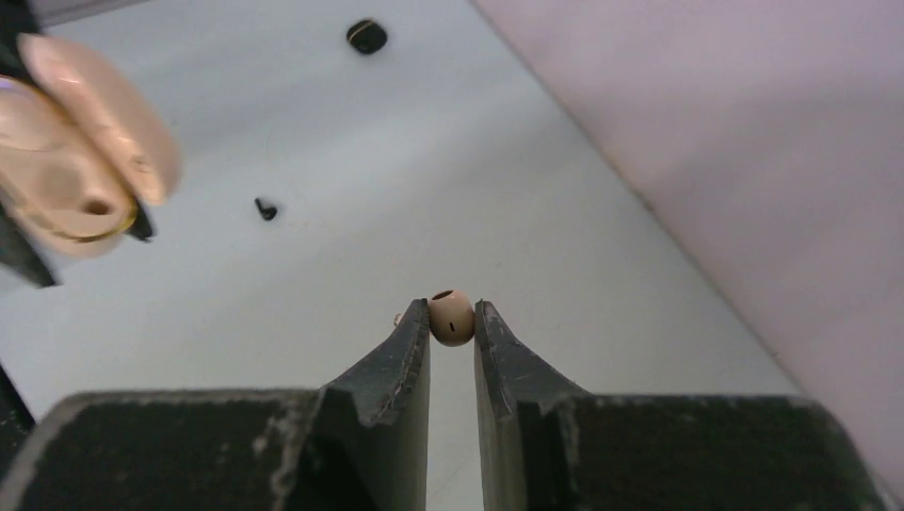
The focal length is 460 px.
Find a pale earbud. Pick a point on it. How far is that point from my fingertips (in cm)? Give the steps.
Where the fingertips would meet: pixel (454, 310), depth ≈ 14.9 cm
Pale earbud: pixel (450, 303), depth ≈ 14.4 cm
Ahead = object depth - fingertip depth = 14.4 - 14.9 = -0.5 cm
Right of the fingertips ≈ -0.1 cm
Down from the fingertips ≈ -0.3 cm
Distance = √(ahead² + right² + down²) = √((-0.5)² + (-0.1)² + (-0.3)²) = 0.6 cm
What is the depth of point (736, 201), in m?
0.578
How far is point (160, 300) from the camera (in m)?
0.453
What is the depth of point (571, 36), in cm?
63.4
